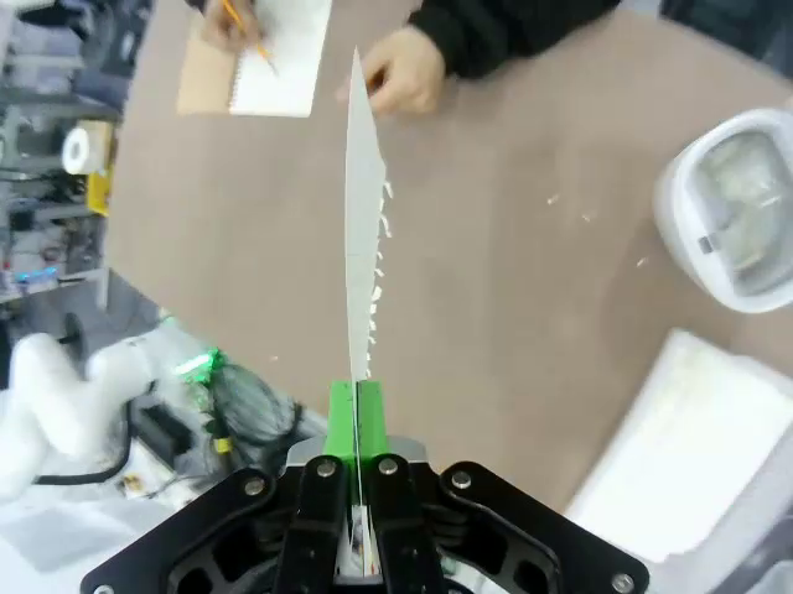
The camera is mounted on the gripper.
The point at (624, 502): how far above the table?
Its height is 1.5 centimeters.
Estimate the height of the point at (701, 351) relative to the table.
Its height is 2.9 centimeters.
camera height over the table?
It's 45.9 centimeters up.
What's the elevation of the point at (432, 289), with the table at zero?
Its height is 0.0 centimeters.
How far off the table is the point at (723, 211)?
It's 7.0 centimeters up.
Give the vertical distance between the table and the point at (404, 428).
Its height is 0.0 centimeters.
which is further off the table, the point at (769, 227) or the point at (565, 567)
It's the point at (565, 567).
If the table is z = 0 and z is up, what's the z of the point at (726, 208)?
It's 7.0 centimeters up.
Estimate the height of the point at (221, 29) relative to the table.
It's 7.8 centimeters up.
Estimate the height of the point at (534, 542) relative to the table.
Its height is 38.7 centimeters.
